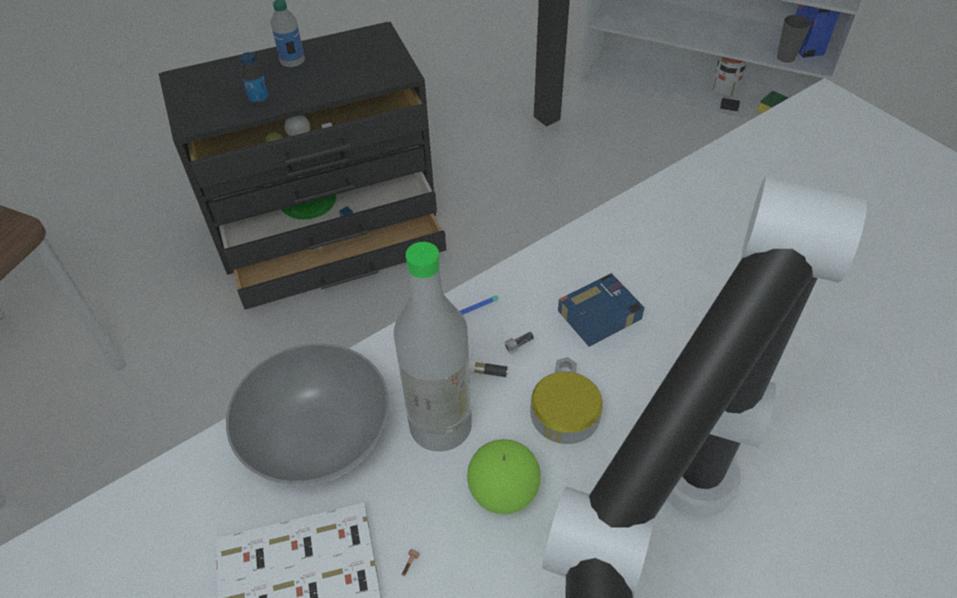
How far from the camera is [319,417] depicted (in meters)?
0.952

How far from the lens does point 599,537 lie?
580 millimetres

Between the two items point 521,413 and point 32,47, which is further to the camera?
point 32,47

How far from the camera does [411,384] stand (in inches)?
32.53

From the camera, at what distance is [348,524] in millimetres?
849

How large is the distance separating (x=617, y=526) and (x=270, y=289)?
1.480 m

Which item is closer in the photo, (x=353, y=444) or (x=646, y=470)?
(x=646, y=470)

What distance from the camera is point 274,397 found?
951 millimetres

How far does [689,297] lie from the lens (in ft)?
3.497

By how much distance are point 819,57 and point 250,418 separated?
1.999 metres

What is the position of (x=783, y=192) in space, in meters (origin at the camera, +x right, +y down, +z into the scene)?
(0.221, -0.077, 0.569)

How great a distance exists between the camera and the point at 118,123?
2.445 meters

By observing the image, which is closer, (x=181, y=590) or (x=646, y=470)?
(x=646, y=470)

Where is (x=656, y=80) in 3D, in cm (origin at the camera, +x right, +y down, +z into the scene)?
(57.1, -70.3, 252.3)

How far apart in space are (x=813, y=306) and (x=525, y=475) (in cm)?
49.1

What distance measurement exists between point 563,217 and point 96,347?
4.031 ft

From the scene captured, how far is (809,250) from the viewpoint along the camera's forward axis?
56.3cm

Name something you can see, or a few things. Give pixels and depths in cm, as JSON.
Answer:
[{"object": "can", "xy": [566, 407], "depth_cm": 91.8}, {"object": "bolt", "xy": [518, 341], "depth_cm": 100.7}]
